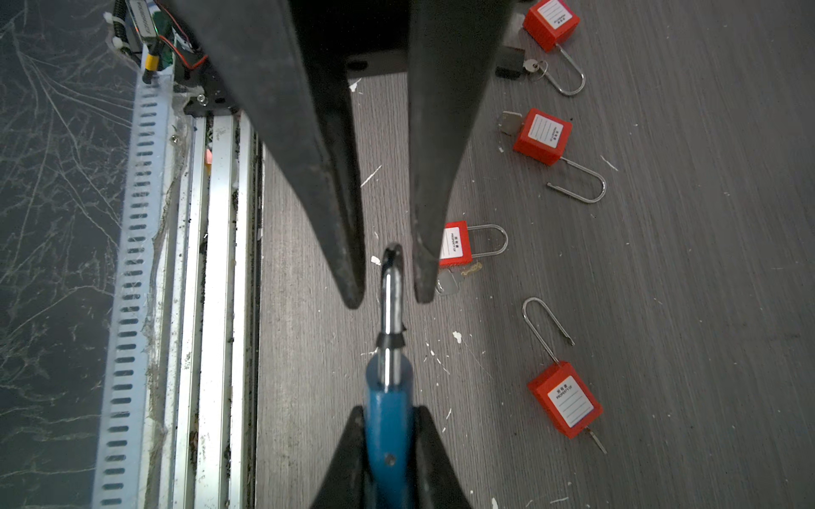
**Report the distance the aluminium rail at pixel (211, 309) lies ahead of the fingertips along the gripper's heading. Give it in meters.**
0.169 m

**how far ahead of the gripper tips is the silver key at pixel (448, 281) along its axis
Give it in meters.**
0.180 m

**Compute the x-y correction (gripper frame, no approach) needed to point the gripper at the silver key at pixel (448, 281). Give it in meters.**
right by 0.061 m, down by 0.061 m

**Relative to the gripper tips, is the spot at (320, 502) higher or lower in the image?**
lower

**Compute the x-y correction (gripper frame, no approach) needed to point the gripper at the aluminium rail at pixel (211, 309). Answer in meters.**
left by 0.171 m, down by 0.081 m

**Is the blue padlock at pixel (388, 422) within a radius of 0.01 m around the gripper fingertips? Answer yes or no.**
no

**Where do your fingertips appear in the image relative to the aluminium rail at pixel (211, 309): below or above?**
below

